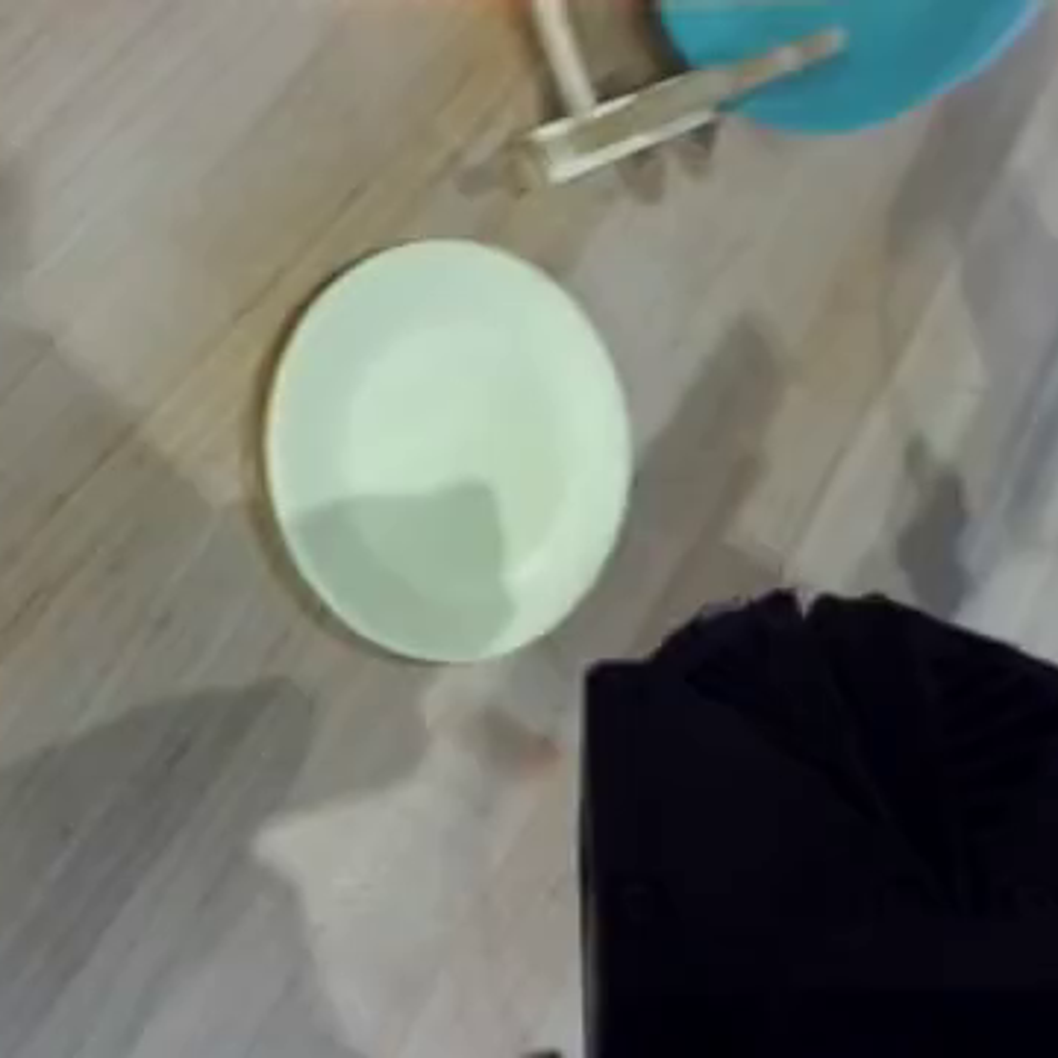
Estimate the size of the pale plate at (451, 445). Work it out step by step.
Real size: about 11.5 cm
Opposite edges: (446, 239), (446, 662)
Size in pixels = 662 - 239 = 423 px
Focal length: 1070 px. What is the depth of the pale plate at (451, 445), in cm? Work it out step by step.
Depth = focal length * real size / size in pixels = 1070 * 11.5 / 423 = 29.1 cm
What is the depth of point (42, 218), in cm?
23.5
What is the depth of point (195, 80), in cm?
25.4
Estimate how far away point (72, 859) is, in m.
0.24
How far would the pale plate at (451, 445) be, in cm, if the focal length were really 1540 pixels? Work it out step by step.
Depth = focal length * real size / size in pixels = 1540 * 11.5 / 423 = 41.9 cm
